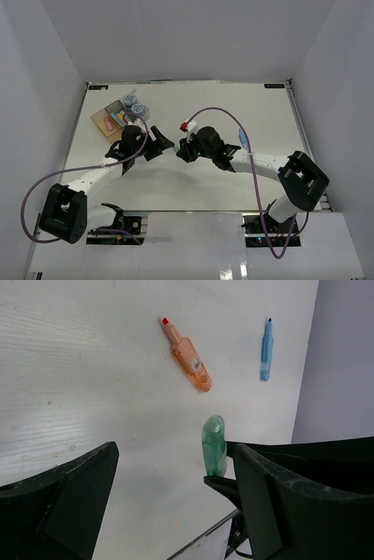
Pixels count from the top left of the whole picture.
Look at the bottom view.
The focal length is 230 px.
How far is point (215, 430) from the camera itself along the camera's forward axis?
135mm

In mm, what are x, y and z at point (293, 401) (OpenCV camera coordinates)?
(310, -57, 637)

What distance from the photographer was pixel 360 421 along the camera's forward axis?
24.52 inches

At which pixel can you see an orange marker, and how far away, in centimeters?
(188, 356), 27.3 centimeters

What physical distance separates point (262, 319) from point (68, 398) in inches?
14.44

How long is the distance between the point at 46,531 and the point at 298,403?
0.773m

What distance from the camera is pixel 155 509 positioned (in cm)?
30.4

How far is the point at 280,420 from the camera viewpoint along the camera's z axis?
589mm

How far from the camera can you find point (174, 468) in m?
0.317

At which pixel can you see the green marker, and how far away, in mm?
[214,446], 144 mm

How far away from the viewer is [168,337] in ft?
0.855

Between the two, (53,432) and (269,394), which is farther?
(269,394)

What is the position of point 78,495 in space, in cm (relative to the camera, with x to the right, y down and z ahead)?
(-4.4, 3.1, 9.6)

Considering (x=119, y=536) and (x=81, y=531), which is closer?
(x=81, y=531)

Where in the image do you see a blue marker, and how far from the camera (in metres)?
(267, 350), 0.429 metres

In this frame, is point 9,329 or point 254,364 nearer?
point 9,329

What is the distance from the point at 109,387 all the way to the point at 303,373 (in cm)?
60.7

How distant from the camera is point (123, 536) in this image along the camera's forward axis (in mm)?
271

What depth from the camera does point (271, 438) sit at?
568mm

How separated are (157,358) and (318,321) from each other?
62.5cm
